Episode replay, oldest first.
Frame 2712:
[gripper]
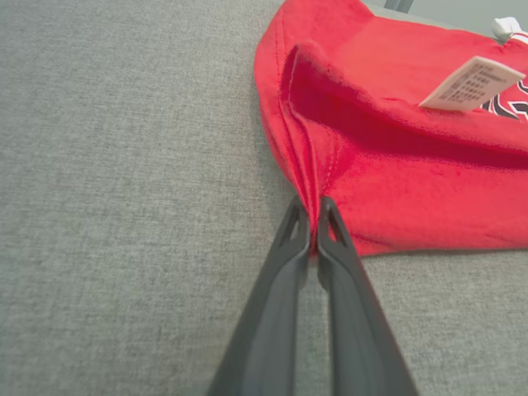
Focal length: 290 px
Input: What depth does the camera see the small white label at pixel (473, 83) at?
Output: 12.7 centimetres from the camera.
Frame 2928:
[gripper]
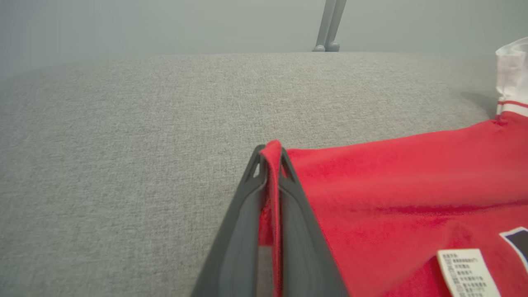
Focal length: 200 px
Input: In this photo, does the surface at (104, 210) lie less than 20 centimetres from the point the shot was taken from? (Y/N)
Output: Y
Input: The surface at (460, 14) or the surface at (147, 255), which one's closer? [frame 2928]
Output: Closer: the surface at (147, 255)
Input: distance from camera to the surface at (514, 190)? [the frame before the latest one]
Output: It's about 12.9 centimetres away.
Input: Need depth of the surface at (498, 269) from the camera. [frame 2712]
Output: Roughly 11.1 centimetres.
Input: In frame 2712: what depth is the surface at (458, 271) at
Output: 11.0 centimetres, roughly.
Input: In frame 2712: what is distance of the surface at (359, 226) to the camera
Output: It's about 11.2 centimetres away.
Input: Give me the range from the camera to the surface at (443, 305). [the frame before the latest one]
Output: Estimated at 10.3 centimetres.
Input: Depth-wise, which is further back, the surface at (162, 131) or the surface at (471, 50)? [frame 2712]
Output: The surface at (471, 50).
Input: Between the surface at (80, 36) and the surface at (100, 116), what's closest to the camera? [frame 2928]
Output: Pretty sure it's the surface at (100, 116).
